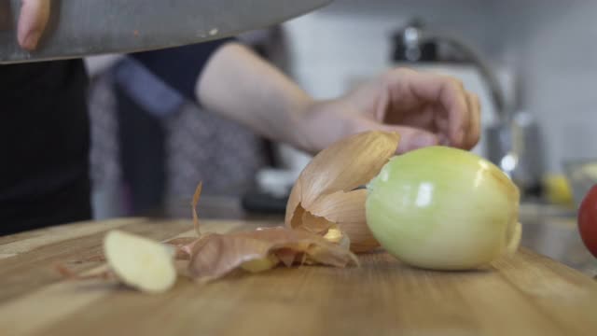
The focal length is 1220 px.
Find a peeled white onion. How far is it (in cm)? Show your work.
Location: (444, 210)
Edges: (367, 197), (519, 223)
Apparent size = sqrt((519 - 367)**2 + (223 - 197)**2) = 154 px
Physical size ~ 7.3 cm
Depth = focal length * physical size / apparent size = 1220 * 7.3 / 154 = 57.8 cm
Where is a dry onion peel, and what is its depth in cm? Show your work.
Location: (262, 252)
Edges: (191, 258), (346, 248)
Apparent size = sqrt((346 - 191)**2 + (258 - 248)**2) = 155 px
Physical size ~ 7.4 cm
Depth = focal length * physical size / apparent size = 1220 * 7.4 / 155 = 58.2 cm
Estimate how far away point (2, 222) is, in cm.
79.8
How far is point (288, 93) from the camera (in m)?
0.84
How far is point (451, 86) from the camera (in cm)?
76.2
